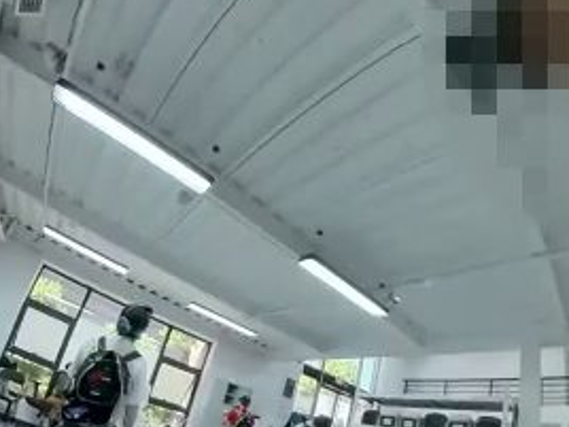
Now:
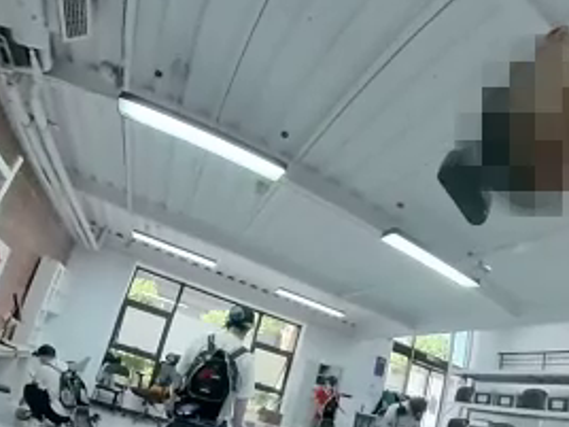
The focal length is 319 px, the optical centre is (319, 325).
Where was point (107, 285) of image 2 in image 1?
[9, 282]
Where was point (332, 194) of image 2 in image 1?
[255, 214]
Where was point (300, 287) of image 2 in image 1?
[212, 303]
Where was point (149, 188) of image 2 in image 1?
[69, 182]
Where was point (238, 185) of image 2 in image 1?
[162, 193]
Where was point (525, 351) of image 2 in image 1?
[428, 378]
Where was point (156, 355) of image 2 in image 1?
[54, 364]
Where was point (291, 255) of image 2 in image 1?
[207, 270]
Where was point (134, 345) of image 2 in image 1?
[32, 350]
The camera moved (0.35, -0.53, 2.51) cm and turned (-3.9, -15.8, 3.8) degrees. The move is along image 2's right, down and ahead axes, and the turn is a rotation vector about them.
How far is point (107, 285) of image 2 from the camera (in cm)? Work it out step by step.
Match in image 1: (9, 282)
Lens distortion: too large to triangulate
Depth by eye ≈ 482.6 cm
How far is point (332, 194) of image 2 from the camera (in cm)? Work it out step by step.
Match in image 1: (255, 214)
Lens distortion: small
Corrected for the turn = (255, 214) rotated by (3.9, 15.8, -3.8) degrees = (335, 193)
Parallax in x = 335 − 332 = 3 px, too small to triangulate
Depth by eye ≈ 263.5 cm
